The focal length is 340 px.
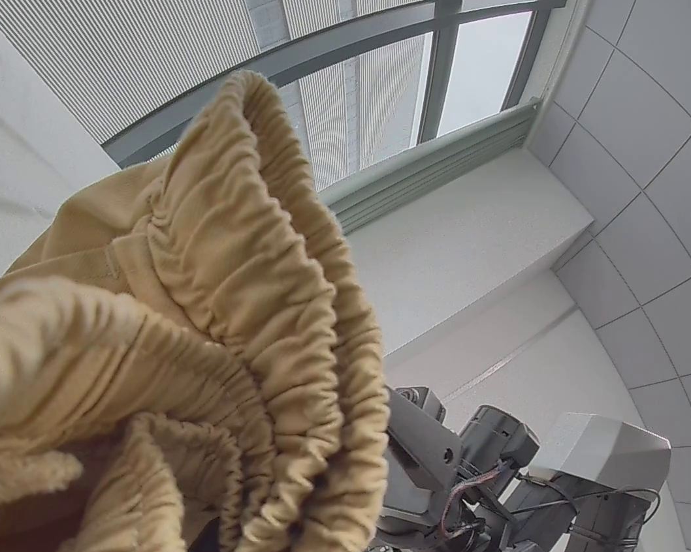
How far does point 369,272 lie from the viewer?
208.7 cm

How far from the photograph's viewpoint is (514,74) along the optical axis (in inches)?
86.16

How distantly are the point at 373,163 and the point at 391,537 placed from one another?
2.02 m

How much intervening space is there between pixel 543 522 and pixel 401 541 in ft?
0.42

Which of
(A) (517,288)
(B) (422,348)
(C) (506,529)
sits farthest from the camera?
(A) (517,288)

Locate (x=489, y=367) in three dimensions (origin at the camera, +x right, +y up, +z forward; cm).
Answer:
(113.9, -65.9, 256.2)

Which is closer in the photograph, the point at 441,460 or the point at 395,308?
the point at 441,460

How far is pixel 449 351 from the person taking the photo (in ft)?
8.39

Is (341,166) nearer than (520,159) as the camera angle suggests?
Yes

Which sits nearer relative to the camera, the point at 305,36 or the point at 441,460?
the point at 441,460

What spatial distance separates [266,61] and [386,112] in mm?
777

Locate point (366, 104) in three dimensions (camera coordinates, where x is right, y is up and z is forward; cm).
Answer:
(13.1, 84.2, 165.4)

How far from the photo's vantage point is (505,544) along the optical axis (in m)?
0.20

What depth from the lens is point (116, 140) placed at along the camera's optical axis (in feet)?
3.40

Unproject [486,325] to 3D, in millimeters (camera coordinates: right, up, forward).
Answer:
(1123, -360, 2672)

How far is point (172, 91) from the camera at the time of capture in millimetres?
1079

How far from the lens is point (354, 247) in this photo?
2.13m

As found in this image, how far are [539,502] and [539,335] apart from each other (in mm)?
2889

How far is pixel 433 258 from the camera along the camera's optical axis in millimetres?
2179

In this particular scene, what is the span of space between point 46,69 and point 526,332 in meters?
3.25

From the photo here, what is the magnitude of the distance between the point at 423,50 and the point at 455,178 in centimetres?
98.8

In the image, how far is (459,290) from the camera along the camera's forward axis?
213.0 centimetres

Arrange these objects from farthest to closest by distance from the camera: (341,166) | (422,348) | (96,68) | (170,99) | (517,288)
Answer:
(517,288)
(422,348)
(341,166)
(170,99)
(96,68)
